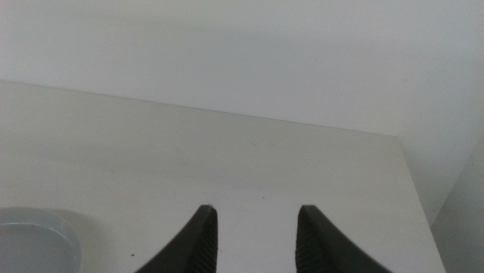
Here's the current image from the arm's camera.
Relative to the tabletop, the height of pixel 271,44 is 145 mm.
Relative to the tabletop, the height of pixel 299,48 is 144 mm.
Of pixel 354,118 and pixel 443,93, pixel 354,118 is lower.
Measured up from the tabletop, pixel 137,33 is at 138 mm.
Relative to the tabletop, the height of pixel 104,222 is 0 mm.
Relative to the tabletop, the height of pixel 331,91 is 72 mm.
